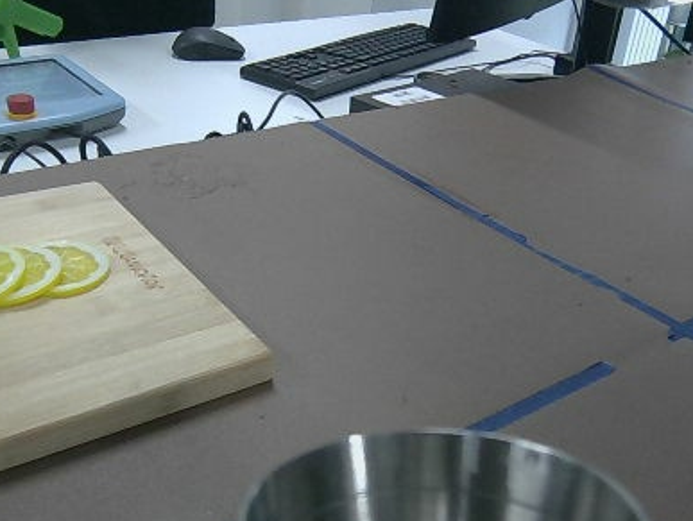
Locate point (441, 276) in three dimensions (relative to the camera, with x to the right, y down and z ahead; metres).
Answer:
(0.061, 0.011, 0.537)

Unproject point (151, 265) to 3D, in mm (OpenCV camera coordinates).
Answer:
(-113, 3, 486)

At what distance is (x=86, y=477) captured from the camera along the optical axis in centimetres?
35.5

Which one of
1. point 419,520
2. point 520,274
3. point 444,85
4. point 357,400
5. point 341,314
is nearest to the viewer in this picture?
point 419,520

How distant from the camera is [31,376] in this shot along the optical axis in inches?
15.21

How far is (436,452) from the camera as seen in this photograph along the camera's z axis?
0.422 feet

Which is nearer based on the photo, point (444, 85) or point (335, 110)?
point (444, 85)

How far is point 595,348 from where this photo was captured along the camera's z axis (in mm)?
476

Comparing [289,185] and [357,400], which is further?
[289,185]

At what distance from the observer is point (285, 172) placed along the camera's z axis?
26.21 inches

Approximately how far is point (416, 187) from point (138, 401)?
0.340m

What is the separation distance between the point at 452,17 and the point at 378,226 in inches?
16.33

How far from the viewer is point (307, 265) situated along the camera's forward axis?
53.6cm

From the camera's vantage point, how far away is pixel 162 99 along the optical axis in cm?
111.2

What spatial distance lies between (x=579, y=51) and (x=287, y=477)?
3.501 ft

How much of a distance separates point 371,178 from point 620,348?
265 mm

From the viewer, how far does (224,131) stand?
102.8cm

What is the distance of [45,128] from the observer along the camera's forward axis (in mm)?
931

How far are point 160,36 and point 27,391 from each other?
1.101 metres

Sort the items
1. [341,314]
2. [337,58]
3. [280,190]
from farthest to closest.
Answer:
[337,58], [280,190], [341,314]

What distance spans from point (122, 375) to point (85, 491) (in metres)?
0.063

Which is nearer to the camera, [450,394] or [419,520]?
[419,520]

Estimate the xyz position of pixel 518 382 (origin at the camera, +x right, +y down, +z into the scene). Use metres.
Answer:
(0.092, 0.065, 0.440)
